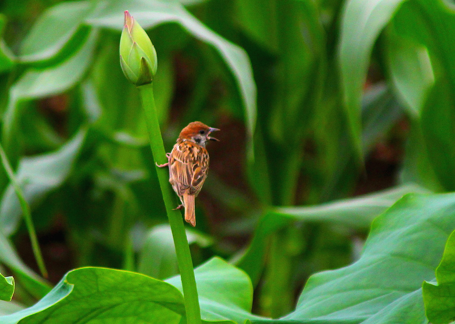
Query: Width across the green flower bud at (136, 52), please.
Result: 3.6 cm.
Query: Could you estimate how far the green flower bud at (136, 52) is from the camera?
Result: 80.0 cm.
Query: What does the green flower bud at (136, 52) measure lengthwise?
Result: 7.8 cm.
